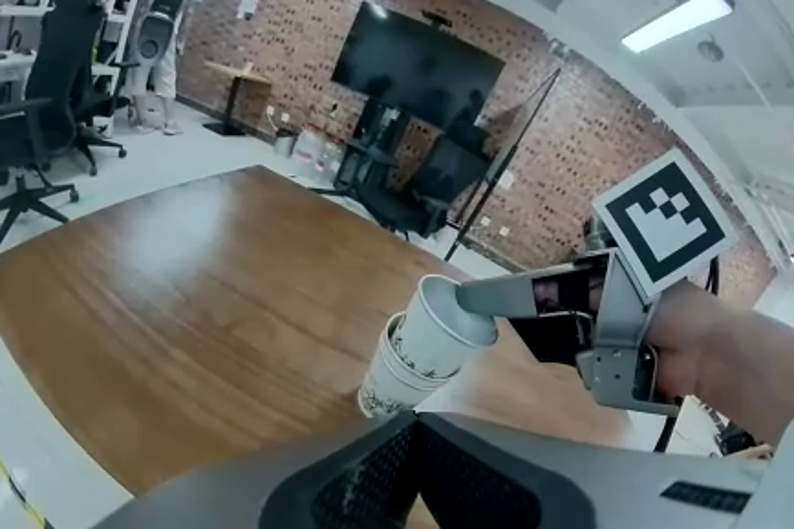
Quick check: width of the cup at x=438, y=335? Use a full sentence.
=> Edge to edge, the cup at x=438, y=335 spans 56 mm.
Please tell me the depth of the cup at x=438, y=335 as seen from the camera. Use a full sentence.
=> The scene depth at the cup at x=438, y=335 is 177 mm.
